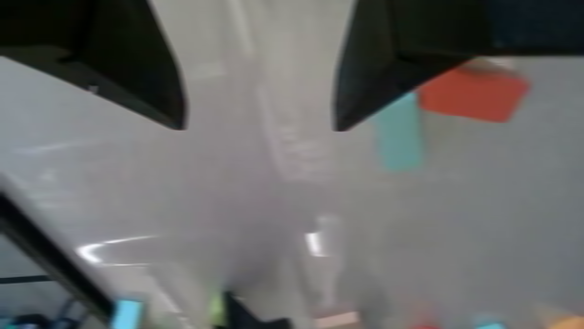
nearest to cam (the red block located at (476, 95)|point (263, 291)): the red block located at (476, 95)
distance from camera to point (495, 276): 33.9 cm
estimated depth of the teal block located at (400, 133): 22.3 cm
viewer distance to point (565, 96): 21.3 cm
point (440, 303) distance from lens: 37.8 cm
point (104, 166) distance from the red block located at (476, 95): 31.2 cm
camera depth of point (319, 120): 23.7 cm
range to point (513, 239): 30.2 cm
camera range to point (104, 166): 27.8 cm
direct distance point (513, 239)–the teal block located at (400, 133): 19.0 cm
